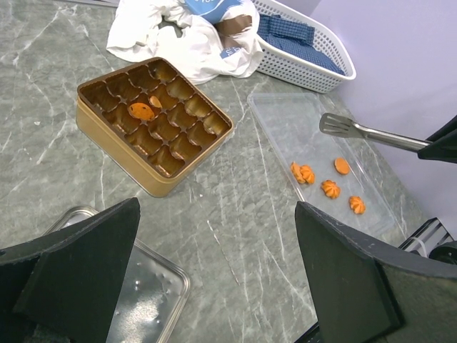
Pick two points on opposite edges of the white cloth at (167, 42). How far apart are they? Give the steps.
Real size ≈ 30.6 cm
Opposite edges: (108, 42), (258, 42)
Size in the image = 258 - 108 = 150 px
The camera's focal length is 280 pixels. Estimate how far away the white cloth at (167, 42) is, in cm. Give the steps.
Distance from the camera = focal length × real size / size in the image = 280 × 30.6 / 150 = 57.1 cm
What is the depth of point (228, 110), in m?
0.583
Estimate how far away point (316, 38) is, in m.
0.844
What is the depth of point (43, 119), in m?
0.397
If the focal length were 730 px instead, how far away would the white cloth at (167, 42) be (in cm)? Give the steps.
Distance from the camera = focal length × real size / size in the image = 730 × 30.6 / 150 = 148.9 cm
